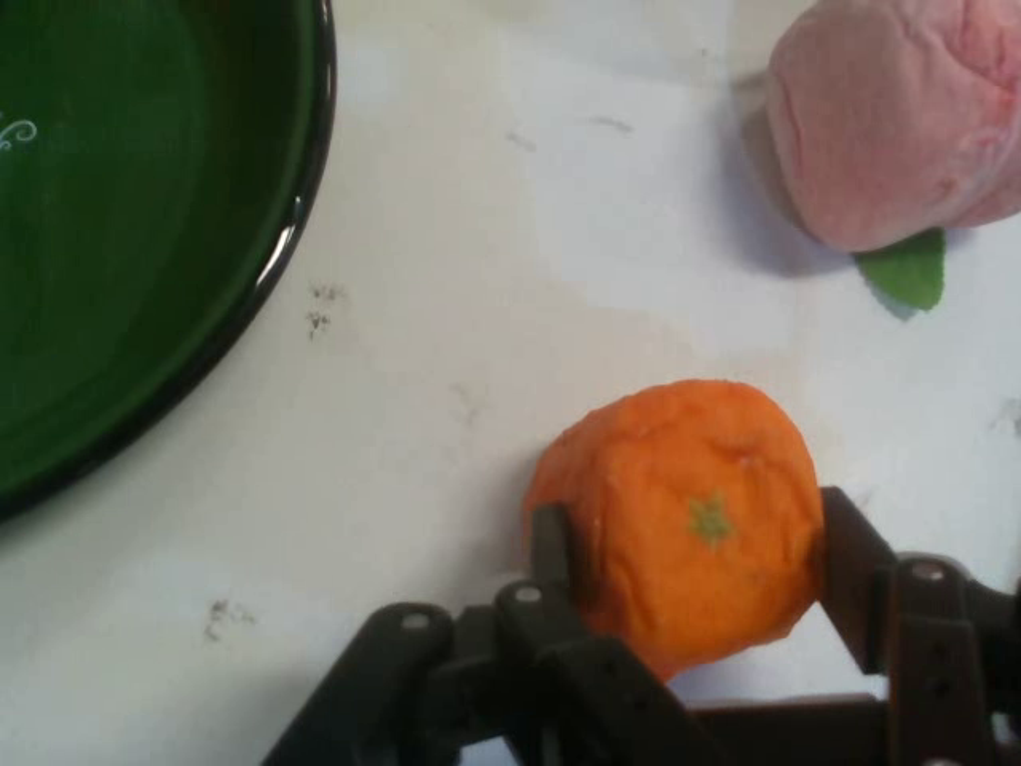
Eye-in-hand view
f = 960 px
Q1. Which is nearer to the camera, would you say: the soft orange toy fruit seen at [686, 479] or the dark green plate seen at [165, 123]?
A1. The soft orange toy fruit is the nearer one.

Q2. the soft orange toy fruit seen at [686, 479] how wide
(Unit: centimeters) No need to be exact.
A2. Somewhere near 5 cm.

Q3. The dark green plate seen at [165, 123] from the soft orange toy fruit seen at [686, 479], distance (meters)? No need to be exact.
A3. Looks like 0.16 m.

